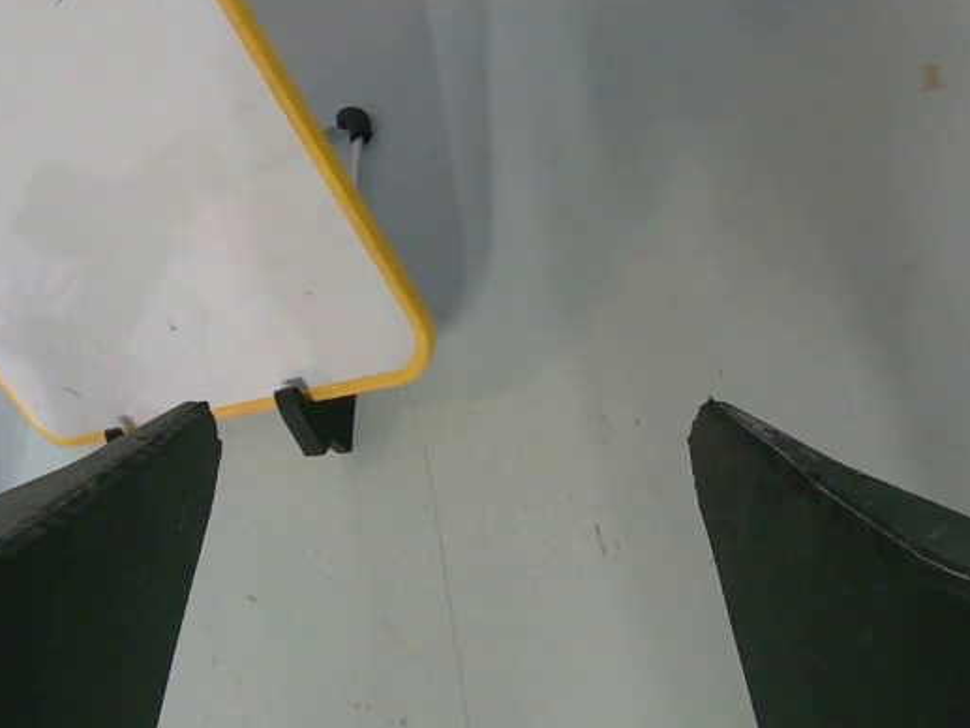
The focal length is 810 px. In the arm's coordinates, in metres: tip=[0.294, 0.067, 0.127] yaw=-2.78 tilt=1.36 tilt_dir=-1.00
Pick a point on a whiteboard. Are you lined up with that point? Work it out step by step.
Whiteboard: pixel (2, 47)
Going straight down, the gripper lands at: (738, 500)
Offset right in the picture ≈ -0.193 m
Offset up in the picture ≈ 0.172 m
Picture right, in the arm's axes = (cos(yaw), sin(yaw)) = (cos(-2.78), sin(-2.78)) = (-0.935, -0.354)
Picture up, in the arm's axes = (-sin(yaw), cos(yaw)) = (0.354, -0.935)
Move = offset right × picture right + offset up × picture up = -0.193 × (-0.935, -0.354) + 0.172 × (0.354, -0.935) = (0.241, -0.092) m
Target = tip + move = (0.294, 0.067) + (0.241, -0.092) = (0.535, -0.025) m
Distance to move = √(0.241² + (-0.092)²) = 0.258 m
Lined up (within 0.02 m)? 0.258 ≥ 0.02, so no
